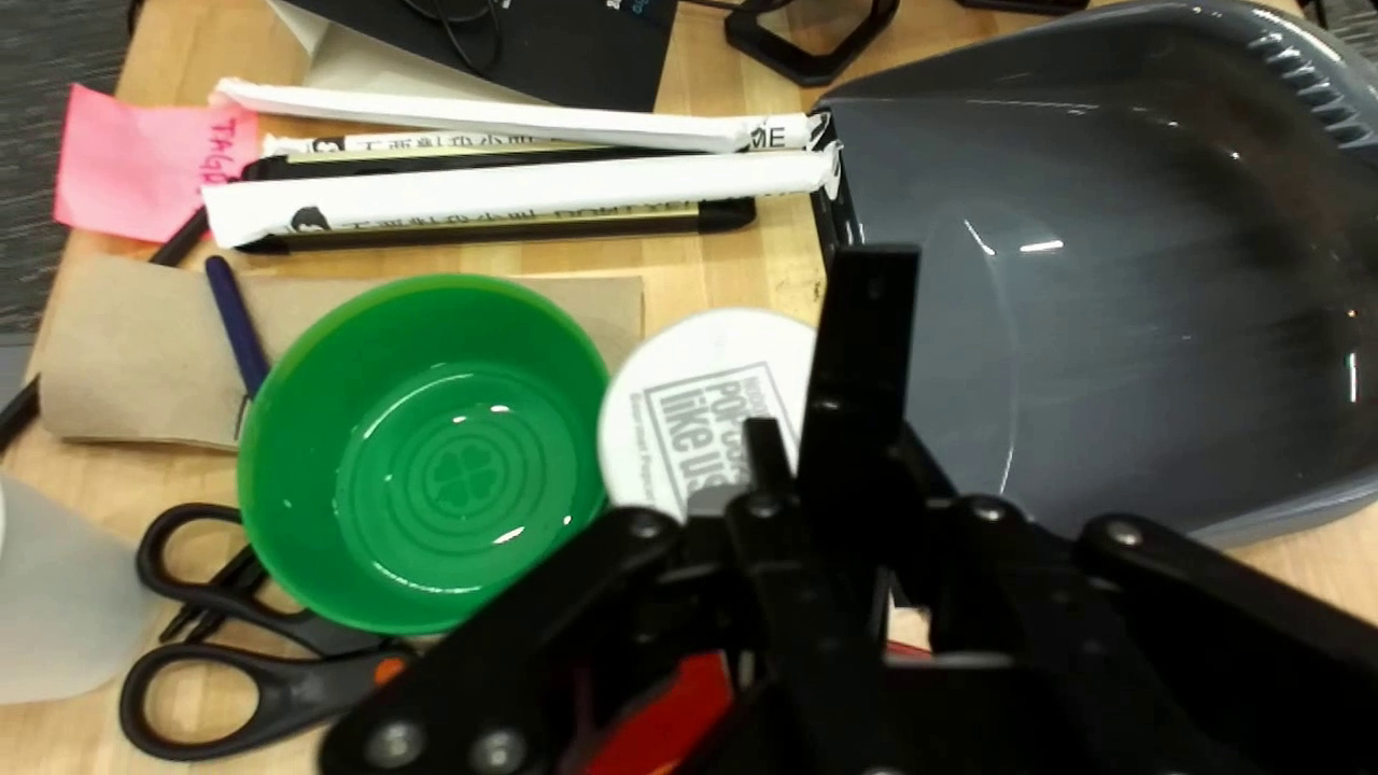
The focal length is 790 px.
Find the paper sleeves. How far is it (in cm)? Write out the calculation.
Pixel: (517, 196)
Opposite edges: (208, 217), (837, 157)
Size in the image = sqrt((837 - 208)^2 + (217 - 157)^2) = 632 px
Physical size: about 25.8 cm
Depth = focal length * physical size / size in the image = 790 * 25.8 / 632 = 32.2 cm
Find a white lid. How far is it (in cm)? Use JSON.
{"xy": [700, 392], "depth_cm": 22.1}
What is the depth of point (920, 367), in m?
0.315
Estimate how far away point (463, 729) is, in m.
0.081
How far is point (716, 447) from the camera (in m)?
0.215
